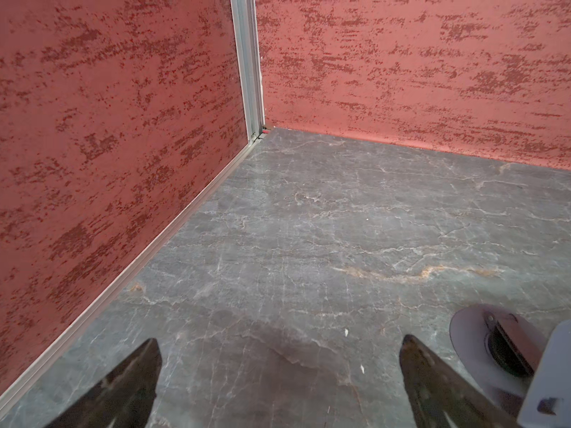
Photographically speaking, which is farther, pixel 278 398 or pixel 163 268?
pixel 163 268

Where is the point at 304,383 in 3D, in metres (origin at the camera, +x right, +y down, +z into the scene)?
(0.015, 0.128, 0.197)

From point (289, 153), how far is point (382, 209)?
0.659ft

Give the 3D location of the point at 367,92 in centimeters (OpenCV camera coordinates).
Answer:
(15.6, -21.6, 46.1)

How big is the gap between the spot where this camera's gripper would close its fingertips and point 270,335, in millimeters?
141

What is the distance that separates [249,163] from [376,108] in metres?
0.268

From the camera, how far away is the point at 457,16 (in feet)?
1.170

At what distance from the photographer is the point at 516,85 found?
0.377 metres

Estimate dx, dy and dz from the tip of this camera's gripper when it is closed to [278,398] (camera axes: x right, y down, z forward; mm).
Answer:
(-3, 85, 96)

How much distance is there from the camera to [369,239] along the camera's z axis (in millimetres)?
303

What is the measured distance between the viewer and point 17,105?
0.200 metres

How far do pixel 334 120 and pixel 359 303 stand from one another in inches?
15.24

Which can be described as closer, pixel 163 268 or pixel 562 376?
pixel 562 376

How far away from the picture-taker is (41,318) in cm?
25.3

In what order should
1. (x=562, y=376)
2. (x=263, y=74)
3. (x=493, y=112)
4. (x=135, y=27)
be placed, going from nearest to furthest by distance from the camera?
(x=562, y=376), (x=135, y=27), (x=493, y=112), (x=263, y=74)

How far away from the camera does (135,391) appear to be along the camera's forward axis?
0.079 meters

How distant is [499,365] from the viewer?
0.204 meters

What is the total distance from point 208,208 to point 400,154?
0.346 metres

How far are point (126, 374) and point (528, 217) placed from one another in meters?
0.445

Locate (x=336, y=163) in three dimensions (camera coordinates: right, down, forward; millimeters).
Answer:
(89, -83, 428)

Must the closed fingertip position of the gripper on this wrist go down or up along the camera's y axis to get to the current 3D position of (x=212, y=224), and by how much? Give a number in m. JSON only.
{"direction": "up", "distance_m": 0.037}

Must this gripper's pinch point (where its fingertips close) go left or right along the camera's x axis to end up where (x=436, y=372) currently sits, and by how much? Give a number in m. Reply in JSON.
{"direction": "right", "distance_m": 0.049}

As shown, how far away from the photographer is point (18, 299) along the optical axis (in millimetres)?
231

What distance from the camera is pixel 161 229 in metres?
0.388

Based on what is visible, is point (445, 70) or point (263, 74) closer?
point (445, 70)

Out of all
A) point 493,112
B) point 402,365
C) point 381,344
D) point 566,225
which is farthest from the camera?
point 493,112

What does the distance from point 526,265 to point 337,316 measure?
221mm
